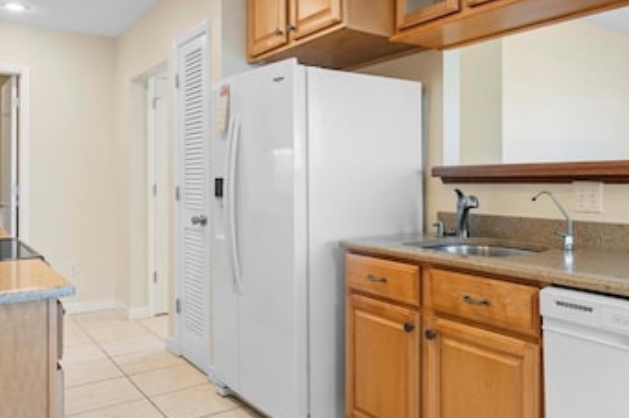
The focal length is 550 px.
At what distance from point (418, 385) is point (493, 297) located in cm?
53

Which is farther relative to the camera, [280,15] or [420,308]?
[280,15]

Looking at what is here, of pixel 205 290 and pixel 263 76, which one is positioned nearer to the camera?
pixel 263 76

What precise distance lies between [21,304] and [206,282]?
6.59ft

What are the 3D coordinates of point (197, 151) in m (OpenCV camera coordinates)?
(-0.72, -0.36, 3.45)

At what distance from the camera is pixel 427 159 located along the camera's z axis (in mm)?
2766

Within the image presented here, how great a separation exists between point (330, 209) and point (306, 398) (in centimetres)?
83

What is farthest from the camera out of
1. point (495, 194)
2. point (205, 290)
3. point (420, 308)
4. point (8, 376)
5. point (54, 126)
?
point (54, 126)

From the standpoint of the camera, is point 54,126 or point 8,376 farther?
point 54,126

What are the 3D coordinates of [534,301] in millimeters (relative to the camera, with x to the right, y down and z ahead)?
(663, 273, 1645)

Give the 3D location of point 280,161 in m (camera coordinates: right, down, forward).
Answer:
(-0.15, -0.22, 2.48)

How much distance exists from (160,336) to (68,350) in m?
0.65

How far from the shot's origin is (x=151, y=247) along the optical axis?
4.89 metres

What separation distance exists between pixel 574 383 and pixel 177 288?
2.80 m

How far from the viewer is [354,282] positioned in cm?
242

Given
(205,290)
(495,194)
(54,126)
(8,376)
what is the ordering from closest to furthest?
(8,376) → (495,194) → (205,290) → (54,126)

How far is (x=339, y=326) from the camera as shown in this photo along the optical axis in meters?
2.59

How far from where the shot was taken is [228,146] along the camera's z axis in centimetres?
284

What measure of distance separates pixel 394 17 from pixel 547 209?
110 cm

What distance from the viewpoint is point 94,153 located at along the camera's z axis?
5.10 metres

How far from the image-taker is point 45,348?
1.38 meters

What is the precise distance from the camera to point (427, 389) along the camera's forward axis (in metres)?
2.06

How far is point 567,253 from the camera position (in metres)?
1.97
